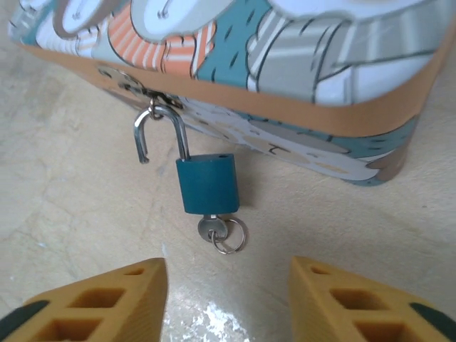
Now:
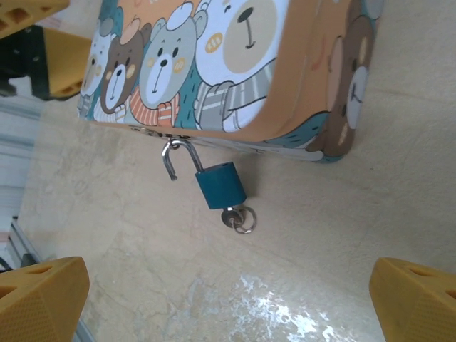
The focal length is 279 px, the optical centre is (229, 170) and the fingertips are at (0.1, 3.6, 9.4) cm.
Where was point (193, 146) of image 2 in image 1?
[182, 122]
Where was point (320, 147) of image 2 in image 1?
[383, 165]
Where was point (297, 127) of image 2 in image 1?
[396, 128]
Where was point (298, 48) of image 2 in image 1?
out of view
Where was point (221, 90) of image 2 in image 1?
[319, 29]
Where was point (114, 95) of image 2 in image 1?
[81, 11]
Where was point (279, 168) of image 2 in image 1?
[290, 178]
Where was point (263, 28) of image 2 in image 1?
out of view
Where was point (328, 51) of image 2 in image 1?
out of view
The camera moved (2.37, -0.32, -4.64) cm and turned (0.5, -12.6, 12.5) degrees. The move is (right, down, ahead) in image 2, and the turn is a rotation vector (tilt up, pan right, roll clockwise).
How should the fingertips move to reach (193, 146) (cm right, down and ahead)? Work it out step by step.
In image 1: (182, 122)
Lens distortion: small
Corrected for the turn = (182, 122) rotated by (-0.5, 12.6, -12.5) degrees = (235, 130)
Disparity in x = 235 - 193 = 42 px
Pixels from centre = 235 - 229 = 6 px
Depth = (focal length * move right - pixels from centre * move ahead) / disparity = (279 * 2.37 - 6 * (-4.64)) / 42 = (661.23 - (-27.84)) / 42 = 689.07 / 42 = 16.4 cm
Right of the camera = (x - centre x) * depth / focal length = (193 - 229) * 16.4 / 279 = -2.1 cm
Down from the camera = (y - centre y) * depth / focal length = (146 - 170) * 16.4 / 279 = -1.4 cm
Offset = (right, down, depth) - fingertips = (-2.1, -1.4, 16.4) - (0.1, 3.6, 9.4) = (-2.2, -5.0, 7.0) cm
Would closing now pinch that exact spot? no
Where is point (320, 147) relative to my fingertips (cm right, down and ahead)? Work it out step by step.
In image 1: (383, 165)
Lens distortion: small
Corrected for the turn = (383, 165) rotated by (-0.5, 12.6, -12.5) degrees = (469, 121)
Disparity in x = 469 - 320 = 149 px
Pixels from centre = 469 - 229 = 240 px
Depth = (focal length * move right - pixels from centre * move ahead) / disparity = (279 * 2.37 - 240 * (-4.64)) / 149 = (661.23 - (-1113.6)) / 149 = 1774.83 / 149 = 11.9 cm
Right of the camera = (x - centre x) * depth / focal length = (320 - 229) * 11.9 / 279 = 3.9 cm
Down from the camera = (y - centre y) * depth / focal length = (147 - 170) * 11.9 / 279 = -1.0 cm
Offset = (right, down, depth) - fingertips = (3.9, -1.0, 11.9) - (0.1, 3.6, 9.4) = (3.8, -4.6, 2.5) cm
Would closing now pinch that exact spot? no
